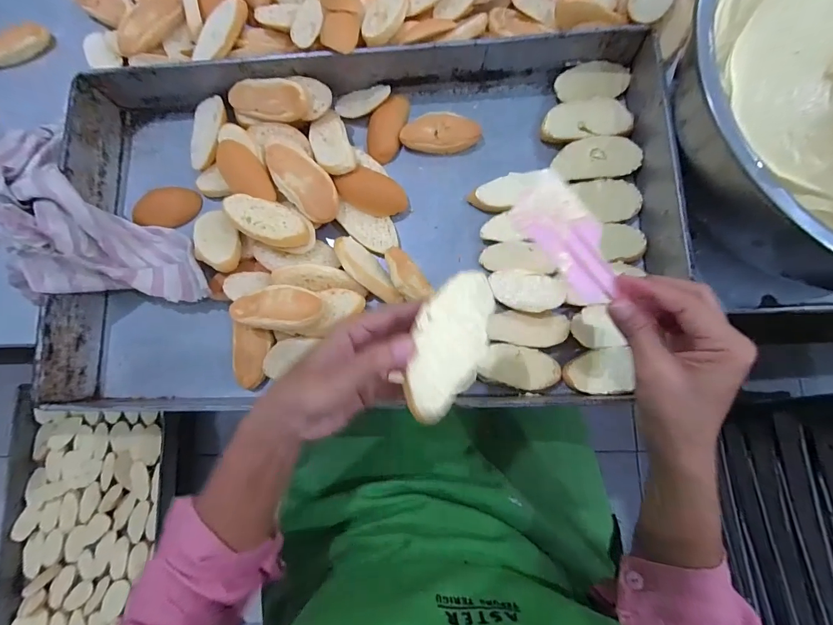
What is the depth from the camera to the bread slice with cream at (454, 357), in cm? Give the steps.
Opposite edges: (463, 270), (436, 423)
Actual size across the view ~ 10.0 cm
Apparent size = sqrt((463 - 436)**2 + (423 - 270)**2) = 155 px
Focal length ~ 380 px
Distance = focal length * actual size / apparent size = 380 * 10.0 / 155 = 24.5 cm
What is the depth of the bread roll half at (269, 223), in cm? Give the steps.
Opposite edges: (222, 202), (315, 242)
Actual size across the view ~ 10.3 cm
Apparent size = sqrt((315 - 222)**2 + (242 - 202)**2) = 101 px
Distance = focal length * actual size / apparent size = 380 * 10.3 / 101 = 38.8 cm
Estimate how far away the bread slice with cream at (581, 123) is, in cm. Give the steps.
Opposite edges: (540, 127), (632, 114)
Actual size across the view ~ 10.1 cm
Apparent size = sqrt((632 - 540)**2 + (127 - 114)**2) = 93 px
Distance = focal length * actual size / apparent size = 380 * 10.1 / 93 = 41.3 cm
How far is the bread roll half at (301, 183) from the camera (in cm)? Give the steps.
Opposite edges: (264, 147), (336, 216)
Actual size across the view ~ 10.6 cm
Apparent size = sqrt((336 - 264)**2 + (216 - 147)**2) = 100 px
Distance = focal length * actual size / apparent size = 380 * 10.6 / 100 = 40.3 cm
